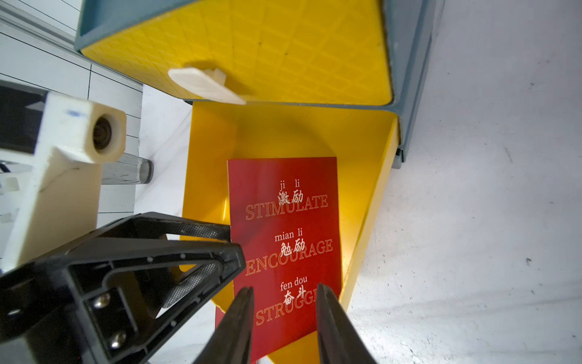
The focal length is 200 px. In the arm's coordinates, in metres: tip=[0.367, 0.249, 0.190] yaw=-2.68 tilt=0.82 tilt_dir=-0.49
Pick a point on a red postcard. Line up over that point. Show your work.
Red postcard: at (282, 191)
Spot straight below the gripper: (341, 264)
Offset right in the picture ≈ -0.026 m
Offset up in the picture ≈ 0.053 m
Picture right, in the arm's axes = (cos(yaw), sin(yaw)) = (cos(-2.68), sin(-2.68)) = (-0.895, -0.445)
Picture up, in the arm's axes = (-sin(yaw), cos(yaw)) = (0.445, -0.895)
Move = offset right × picture right + offset up × picture up = -0.026 × (-0.895, -0.445) + 0.053 × (0.445, -0.895) = (0.047, -0.036) m
Target = tip + move = (0.367, 0.249) + (0.047, -0.036) = (0.414, 0.213) m
Distance to move = √(0.047² + (-0.036)²) = 0.059 m
Lined up already (within 0.02 m)? 0.059 ≥ 0.02, so no
